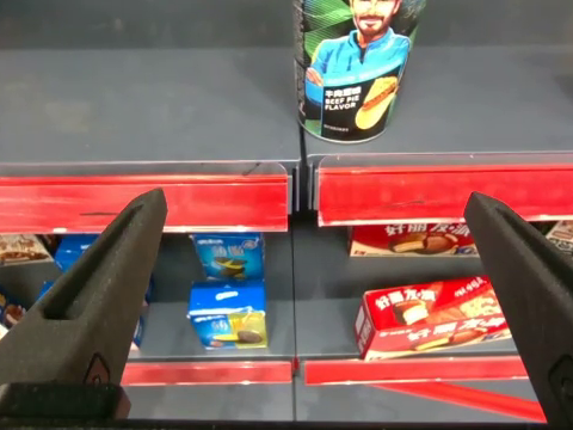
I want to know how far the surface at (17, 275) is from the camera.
roughly 646 millimetres
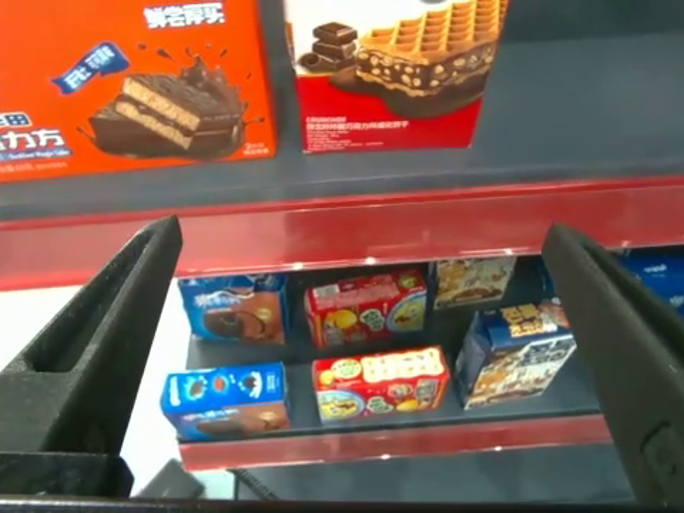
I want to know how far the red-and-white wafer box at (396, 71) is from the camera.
roughly 226 millimetres
